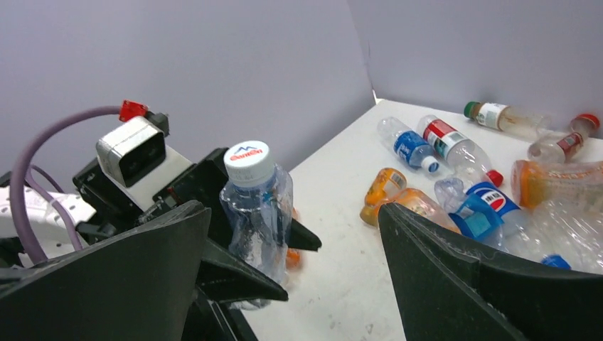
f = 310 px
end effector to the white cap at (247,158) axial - 5.0 cm
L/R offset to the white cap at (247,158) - 2.9 cm to the left
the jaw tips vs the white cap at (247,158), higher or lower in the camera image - lower
